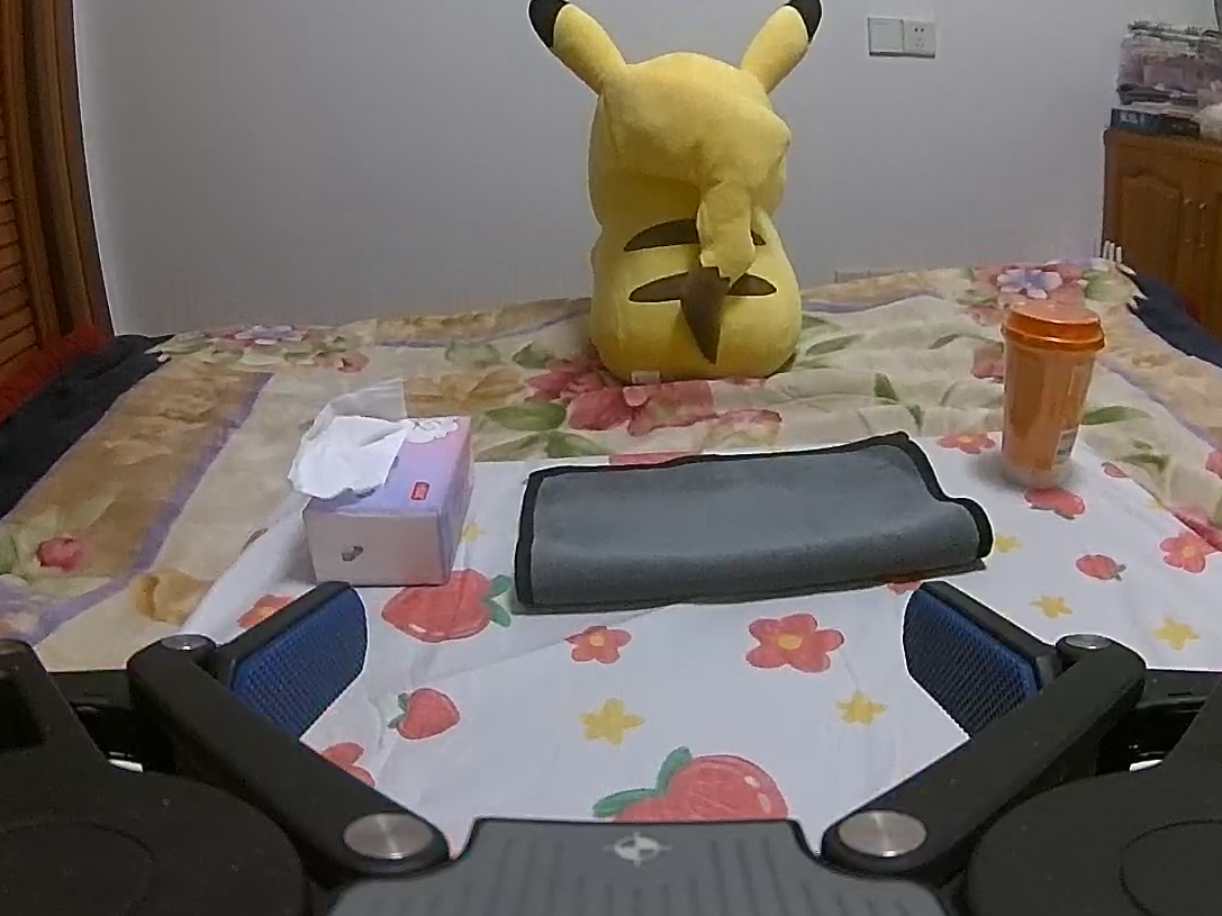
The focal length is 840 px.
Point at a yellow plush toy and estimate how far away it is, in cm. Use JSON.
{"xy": [698, 295], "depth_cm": 84.6}
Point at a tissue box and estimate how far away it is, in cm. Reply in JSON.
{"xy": [392, 533], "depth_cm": 50.3}
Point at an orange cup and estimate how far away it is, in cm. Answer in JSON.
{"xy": [1055, 341], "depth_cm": 56.1}
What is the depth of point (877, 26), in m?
1.77
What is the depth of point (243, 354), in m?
0.98
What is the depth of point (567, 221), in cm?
187.2
